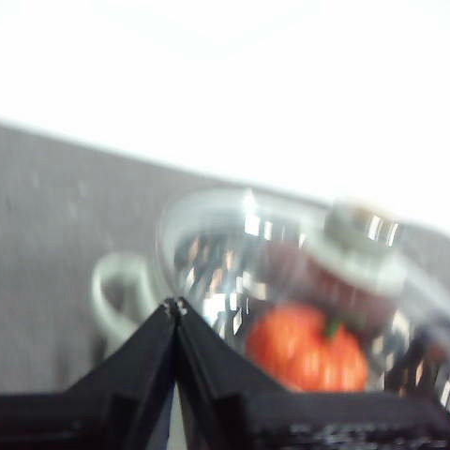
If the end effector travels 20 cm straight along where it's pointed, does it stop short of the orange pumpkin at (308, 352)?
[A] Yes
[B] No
[B] No
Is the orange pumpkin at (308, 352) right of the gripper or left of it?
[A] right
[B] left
[A] right
